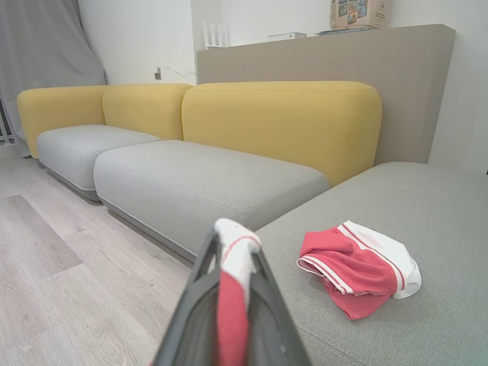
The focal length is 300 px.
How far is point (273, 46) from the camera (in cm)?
170.5
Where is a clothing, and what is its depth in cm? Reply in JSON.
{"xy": [364, 265], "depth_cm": 45.8}
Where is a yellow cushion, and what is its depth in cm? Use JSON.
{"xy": [306, 123], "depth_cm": 131.3}
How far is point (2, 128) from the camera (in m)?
3.216
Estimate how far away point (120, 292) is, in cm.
107.7
